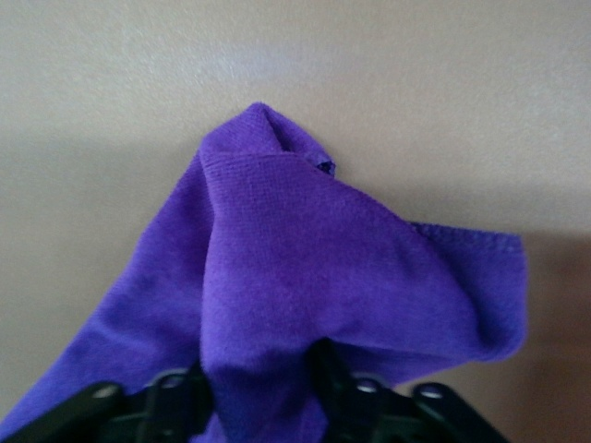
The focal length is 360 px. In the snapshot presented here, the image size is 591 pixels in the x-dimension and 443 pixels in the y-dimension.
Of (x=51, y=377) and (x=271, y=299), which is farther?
(x=51, y=377)

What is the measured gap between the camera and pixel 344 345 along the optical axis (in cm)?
13.2

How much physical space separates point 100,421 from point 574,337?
175mm

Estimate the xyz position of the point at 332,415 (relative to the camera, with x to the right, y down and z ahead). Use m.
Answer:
(0.009, 0.052, 0.095)

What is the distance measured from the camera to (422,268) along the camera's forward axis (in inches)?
4.98

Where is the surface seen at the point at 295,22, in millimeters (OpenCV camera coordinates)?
(-1, -71, 127)

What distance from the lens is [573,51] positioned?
4.82 inches

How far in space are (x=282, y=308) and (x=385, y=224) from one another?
46 millimetres

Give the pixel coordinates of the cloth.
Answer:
(305, 277)

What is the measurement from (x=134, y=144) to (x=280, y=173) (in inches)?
2.55

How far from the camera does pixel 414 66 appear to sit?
127mm

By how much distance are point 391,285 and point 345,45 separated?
0.285 feet

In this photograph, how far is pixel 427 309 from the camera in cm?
12.7

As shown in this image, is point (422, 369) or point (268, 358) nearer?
point (268, 358)

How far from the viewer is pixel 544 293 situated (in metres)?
0.142

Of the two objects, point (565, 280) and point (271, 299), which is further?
point (565, 280)

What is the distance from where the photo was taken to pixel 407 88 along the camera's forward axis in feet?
0.422

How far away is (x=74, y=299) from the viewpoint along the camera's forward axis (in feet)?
0.514
